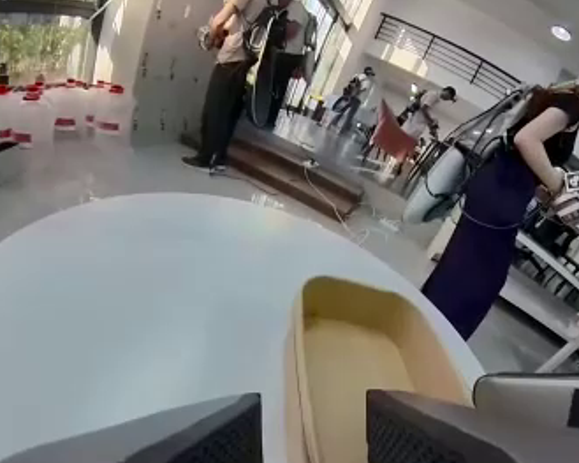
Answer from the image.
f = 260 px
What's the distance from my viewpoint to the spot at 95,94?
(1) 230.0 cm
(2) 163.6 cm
2
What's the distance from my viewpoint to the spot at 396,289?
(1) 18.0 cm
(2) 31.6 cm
2
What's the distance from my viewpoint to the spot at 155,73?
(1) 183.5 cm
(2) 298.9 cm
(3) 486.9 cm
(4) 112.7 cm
1
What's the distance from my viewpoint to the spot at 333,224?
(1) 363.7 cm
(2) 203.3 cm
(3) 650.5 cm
2
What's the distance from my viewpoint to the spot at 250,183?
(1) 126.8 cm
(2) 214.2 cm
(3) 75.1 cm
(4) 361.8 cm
2
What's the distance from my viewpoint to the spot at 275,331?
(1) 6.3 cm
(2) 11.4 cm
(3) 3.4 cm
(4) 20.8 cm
4
